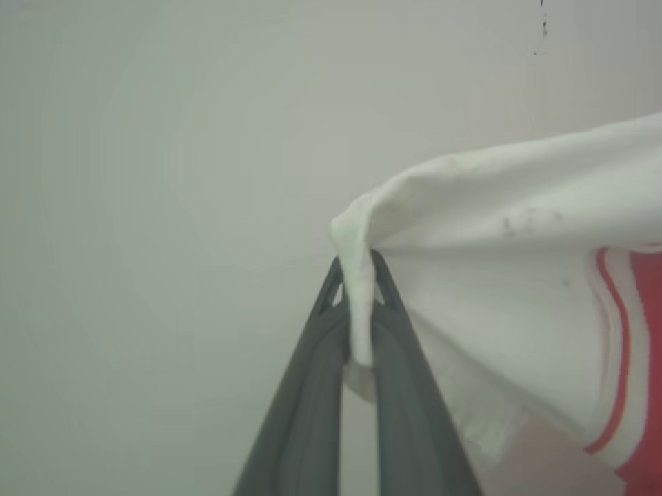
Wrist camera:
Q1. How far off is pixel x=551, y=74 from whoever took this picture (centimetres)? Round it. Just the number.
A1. 34

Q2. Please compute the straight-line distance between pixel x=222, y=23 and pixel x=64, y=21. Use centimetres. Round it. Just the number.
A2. 14

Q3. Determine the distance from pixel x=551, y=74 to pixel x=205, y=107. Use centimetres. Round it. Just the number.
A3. 37

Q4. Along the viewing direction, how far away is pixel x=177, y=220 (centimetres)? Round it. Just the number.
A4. 36

